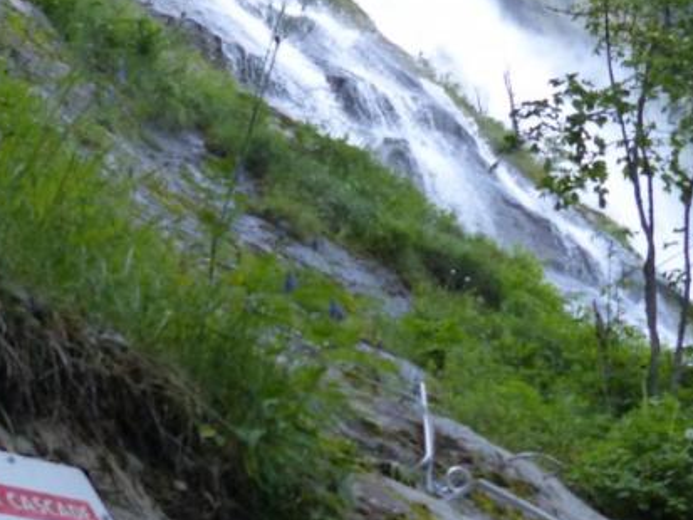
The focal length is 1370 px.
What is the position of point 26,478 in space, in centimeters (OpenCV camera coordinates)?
(-50, 34, 210)

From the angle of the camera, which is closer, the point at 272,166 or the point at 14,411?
the point at 14,411

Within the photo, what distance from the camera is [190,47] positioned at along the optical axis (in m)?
13.0

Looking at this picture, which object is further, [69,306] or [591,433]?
[591,433]

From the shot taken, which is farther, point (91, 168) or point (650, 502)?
point (650, 502)

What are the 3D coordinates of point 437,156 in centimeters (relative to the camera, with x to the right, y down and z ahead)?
(119, -137, 1818)

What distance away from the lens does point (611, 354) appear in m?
9.89

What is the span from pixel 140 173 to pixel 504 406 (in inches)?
171

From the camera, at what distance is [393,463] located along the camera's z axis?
4281 mm

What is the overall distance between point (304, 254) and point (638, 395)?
2.44 m

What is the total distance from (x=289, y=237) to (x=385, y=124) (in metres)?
8.25

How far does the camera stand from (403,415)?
5.22m

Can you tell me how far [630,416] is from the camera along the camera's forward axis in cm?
718

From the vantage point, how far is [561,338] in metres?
10.3

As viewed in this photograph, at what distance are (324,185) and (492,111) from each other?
2136cm

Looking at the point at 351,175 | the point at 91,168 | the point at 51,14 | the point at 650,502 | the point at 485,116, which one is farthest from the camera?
the point at 485,116

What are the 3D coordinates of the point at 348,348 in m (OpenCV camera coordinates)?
(0.00, 0.18, 2.78)

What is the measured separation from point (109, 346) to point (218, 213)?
590 millimetres

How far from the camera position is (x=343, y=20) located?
890 inches

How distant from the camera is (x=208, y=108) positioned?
1020 centimetres

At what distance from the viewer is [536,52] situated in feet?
166

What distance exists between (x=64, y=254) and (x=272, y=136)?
8769 millimetres

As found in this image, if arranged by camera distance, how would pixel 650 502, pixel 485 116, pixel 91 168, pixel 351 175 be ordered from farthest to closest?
pixel 485 116, pixel 351 175, pixel 650 502, pixel 91 168
